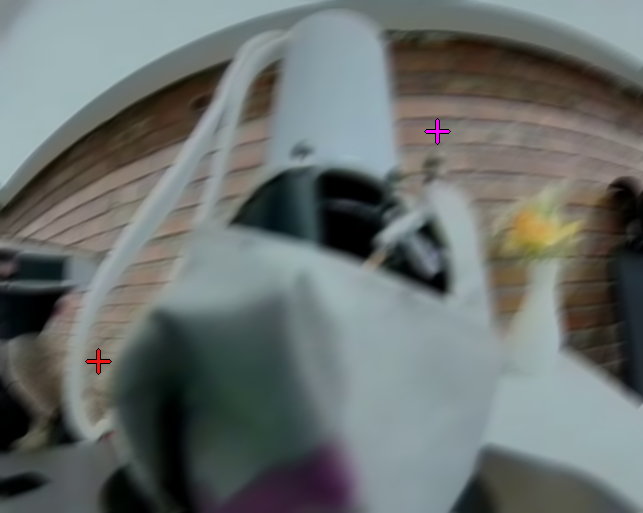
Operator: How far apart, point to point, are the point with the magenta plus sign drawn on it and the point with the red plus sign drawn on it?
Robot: 1259 millimetres.
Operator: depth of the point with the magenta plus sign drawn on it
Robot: 468 millimetres.
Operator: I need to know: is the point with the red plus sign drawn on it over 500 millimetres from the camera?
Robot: Yes.
